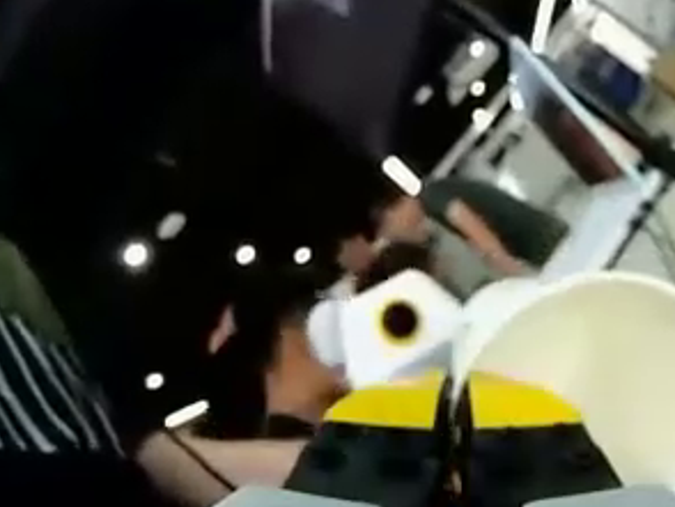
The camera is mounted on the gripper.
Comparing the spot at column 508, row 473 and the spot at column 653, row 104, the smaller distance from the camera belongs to the spot at column 508, row 473.
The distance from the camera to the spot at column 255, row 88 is 314 centimeters.
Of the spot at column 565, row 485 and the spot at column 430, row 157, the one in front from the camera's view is the spot at column 565, row 485.
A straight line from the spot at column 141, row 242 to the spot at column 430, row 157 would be 339 centimeters long.
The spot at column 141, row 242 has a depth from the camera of 345 centimeters.
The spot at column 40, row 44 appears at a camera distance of 195 centimeters.
